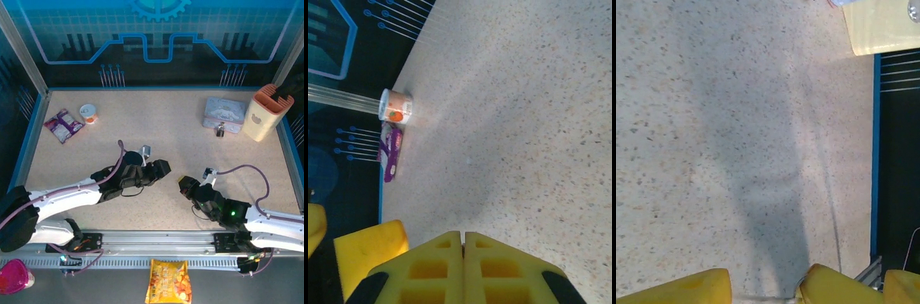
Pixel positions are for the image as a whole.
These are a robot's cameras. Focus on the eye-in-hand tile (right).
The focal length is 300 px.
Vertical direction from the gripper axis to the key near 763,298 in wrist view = Down.
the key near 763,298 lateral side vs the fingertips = Left.
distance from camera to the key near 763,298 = 0.322 metres.
